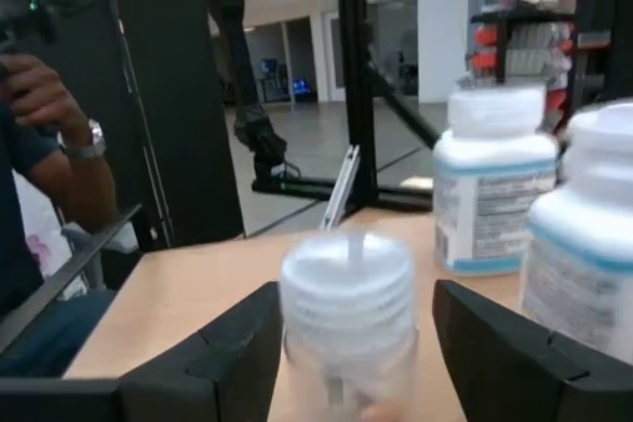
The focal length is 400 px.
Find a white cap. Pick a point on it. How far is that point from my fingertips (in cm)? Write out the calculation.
Where the fingertips would meet: at (357, 295), depth ≈ 10.9 cm
White cap: at (346, 286), depth ≈ 9.0 cm
Forward = object depth − fingertip depth = 9.0 − 10.9 = -1.9 cm
Right of the fingertips ≈ -0.4 cm
Down from the fingertips ≈ -0.5 cm
Straight-line distance = √(forward² + right² + down²) = √((-1.9)² + (-0.4)² + (-0.5)²) = 2.0 cm
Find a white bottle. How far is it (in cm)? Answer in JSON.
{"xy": [493, 151], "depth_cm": 16.7}
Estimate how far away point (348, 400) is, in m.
0.10
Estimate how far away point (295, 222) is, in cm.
292.7
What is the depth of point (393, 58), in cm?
534.6
